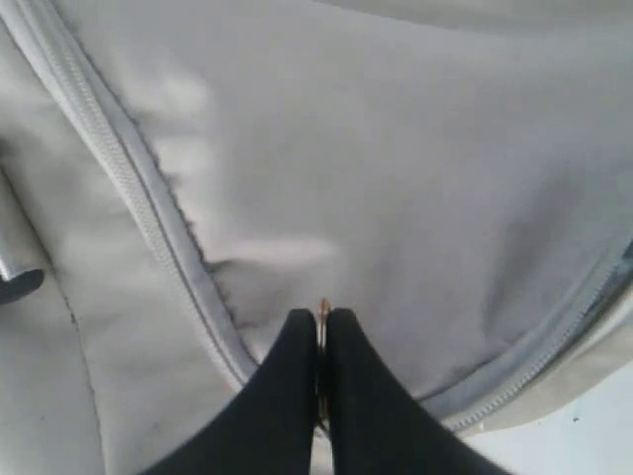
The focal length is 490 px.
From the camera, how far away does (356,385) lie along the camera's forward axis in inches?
3.25

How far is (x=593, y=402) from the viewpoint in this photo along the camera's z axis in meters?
0.315

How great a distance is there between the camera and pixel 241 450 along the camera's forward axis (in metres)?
0.064

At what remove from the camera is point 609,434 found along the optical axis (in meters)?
0.315

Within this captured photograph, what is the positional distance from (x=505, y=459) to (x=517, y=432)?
0.75 inches

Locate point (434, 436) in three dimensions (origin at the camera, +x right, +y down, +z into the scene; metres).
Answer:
(0.017, 0.031, 0.068)

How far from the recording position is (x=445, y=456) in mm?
63

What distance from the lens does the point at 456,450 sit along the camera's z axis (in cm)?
6.4

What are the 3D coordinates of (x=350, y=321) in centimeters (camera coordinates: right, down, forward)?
(0.8, 2.3, 10.7)

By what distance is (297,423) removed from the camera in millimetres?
74

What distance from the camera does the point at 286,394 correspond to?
80mm

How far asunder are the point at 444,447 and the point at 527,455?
0.305m

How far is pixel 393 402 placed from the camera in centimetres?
7.8

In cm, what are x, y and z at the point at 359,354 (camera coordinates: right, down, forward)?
(0.9, 2.7, 9.3)
